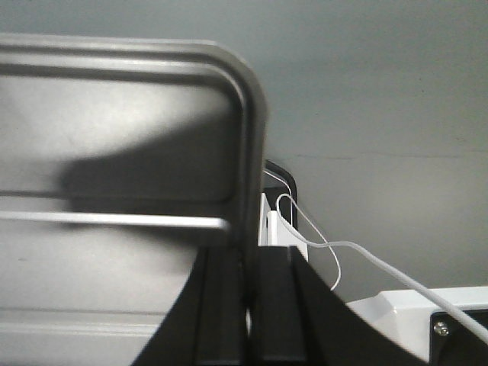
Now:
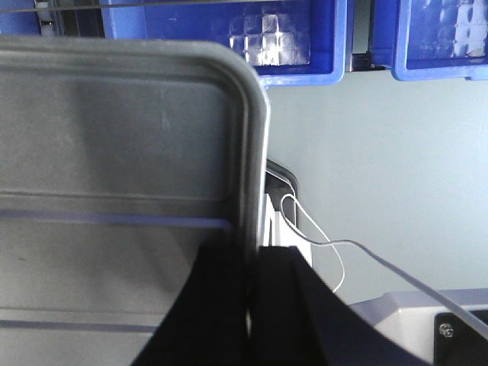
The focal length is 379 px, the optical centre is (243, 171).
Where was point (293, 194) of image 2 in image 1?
[289, 194]
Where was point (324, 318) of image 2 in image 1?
on the gripper
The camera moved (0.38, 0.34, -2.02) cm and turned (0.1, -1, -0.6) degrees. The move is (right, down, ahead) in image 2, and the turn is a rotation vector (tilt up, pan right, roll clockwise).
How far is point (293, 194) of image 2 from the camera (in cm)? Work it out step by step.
Same point in image 1: (289, 194)
Lens distortion: small
Corrected for the turn = (289, 194) rotated by (-0.1, 1, 0.6) degrees = (295, 195)
Shift in x = 295 − 293 = 2 px, too small to triangulate
Depth by eye ≈ 105.9 cm
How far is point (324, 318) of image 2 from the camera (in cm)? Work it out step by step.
Same point in image 1: it moves with the camera, so can't triangulate
Depth by eye ≈ 8.2 cm
